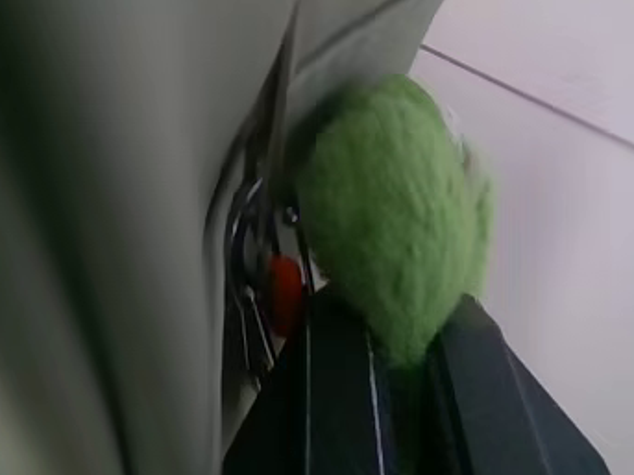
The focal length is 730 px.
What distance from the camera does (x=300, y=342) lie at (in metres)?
0.071

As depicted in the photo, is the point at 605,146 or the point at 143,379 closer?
the point at 143,379

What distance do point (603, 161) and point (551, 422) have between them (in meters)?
0.143

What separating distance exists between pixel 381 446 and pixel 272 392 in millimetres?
11

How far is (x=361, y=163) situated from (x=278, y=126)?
0.036 feet

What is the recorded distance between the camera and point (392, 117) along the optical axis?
0.261 ft

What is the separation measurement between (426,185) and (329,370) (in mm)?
22

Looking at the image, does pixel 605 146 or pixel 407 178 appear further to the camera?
pixel 605 146

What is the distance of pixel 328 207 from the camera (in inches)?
3.10

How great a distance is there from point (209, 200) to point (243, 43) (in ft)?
0.058

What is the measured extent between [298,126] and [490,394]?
36 millimetres

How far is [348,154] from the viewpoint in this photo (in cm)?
7.9

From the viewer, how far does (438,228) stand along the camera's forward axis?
7.6 cm

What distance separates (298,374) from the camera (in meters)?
0.069

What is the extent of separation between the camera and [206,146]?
0.074 meters

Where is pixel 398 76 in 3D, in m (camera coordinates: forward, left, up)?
(0.090, -0.010, 0.020)

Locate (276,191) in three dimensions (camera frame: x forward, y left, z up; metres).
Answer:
(0.084, 0.005, 0.005)

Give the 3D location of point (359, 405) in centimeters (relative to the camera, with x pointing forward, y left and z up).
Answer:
(6.7, -0.4, -1.5)

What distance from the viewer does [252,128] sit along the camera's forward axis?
0.079 meters

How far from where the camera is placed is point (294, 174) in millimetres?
84
